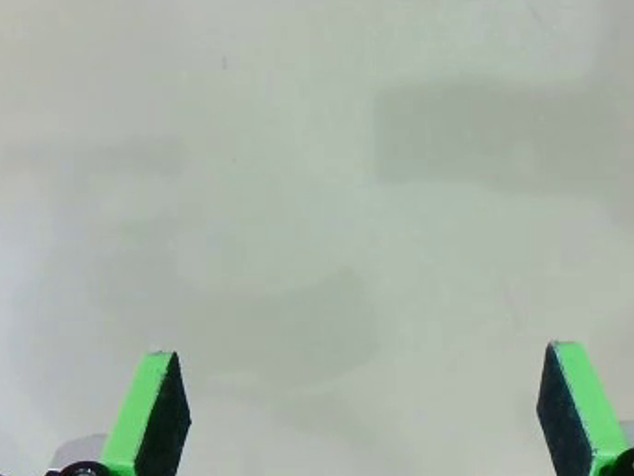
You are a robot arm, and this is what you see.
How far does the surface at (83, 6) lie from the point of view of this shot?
26.0 centimetres
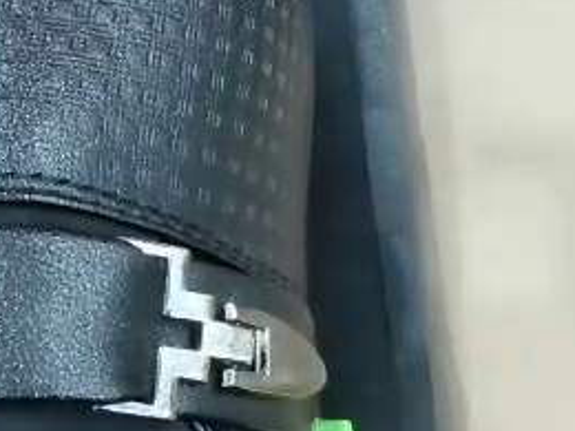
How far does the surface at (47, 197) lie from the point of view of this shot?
10.2 centimetres
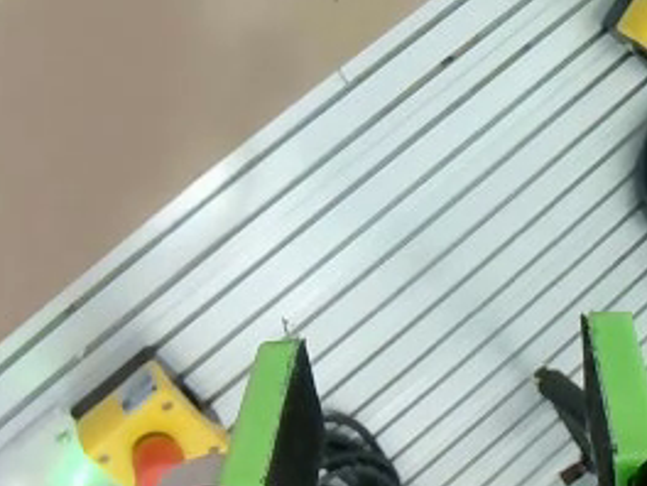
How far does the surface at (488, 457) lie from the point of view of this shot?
74.2 centimetres
